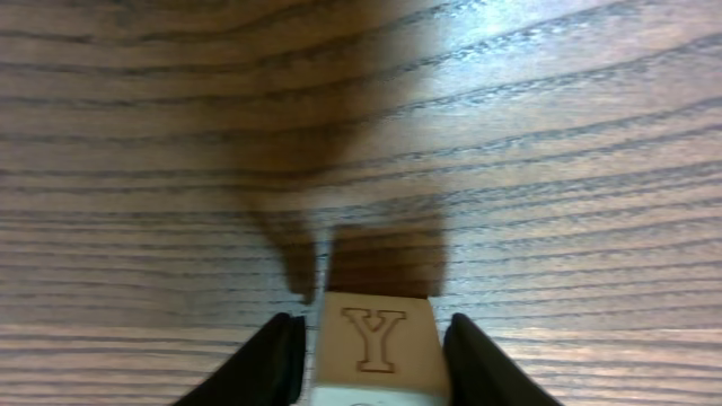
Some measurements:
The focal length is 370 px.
how far is the pale yellow cube off the gripper centerline, left or right? In millimetres, please. Leave out the unit. Count right as positive. 5
How far off is the pale yellow cube from whoever took this picture? In millimetres, please. Leave out the unit. 82
